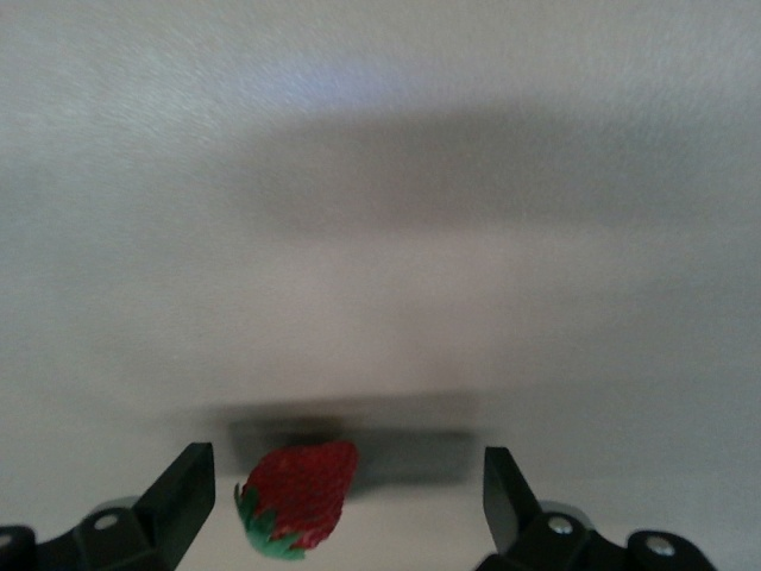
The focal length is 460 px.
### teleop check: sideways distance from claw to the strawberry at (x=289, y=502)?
Left: 1.6 centimeters

